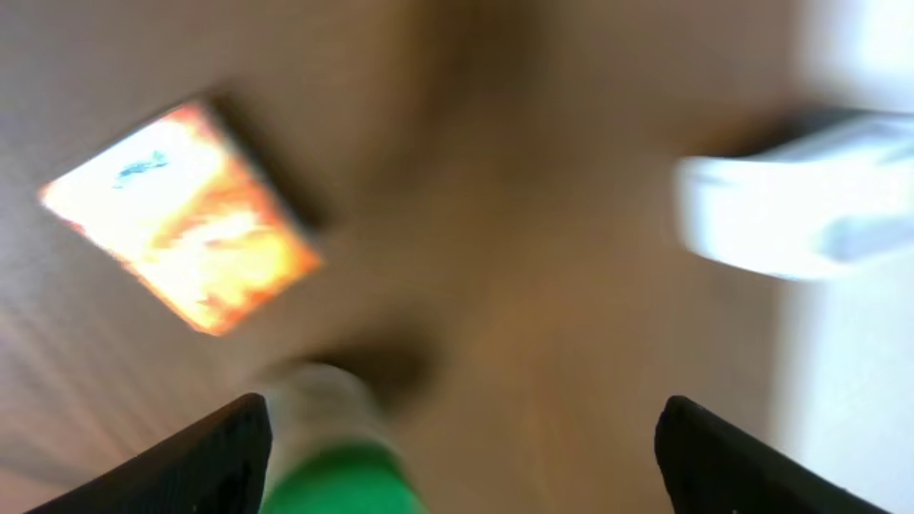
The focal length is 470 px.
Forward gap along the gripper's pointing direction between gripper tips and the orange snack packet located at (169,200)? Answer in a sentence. The forward distance from the fingertips along the approach axis to the orange snack packet located at (169,200) is 3.9 inches.
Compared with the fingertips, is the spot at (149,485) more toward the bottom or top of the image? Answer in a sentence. The spot at (149,485) is closer to the bottom edge than the fingertips.
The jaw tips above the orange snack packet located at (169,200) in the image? No.
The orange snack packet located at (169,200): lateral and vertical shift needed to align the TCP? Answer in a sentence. Getting the TCP in line with the orange snack packet located at (169,200) takes 4.5 inches to the left and 0.5 inches up.
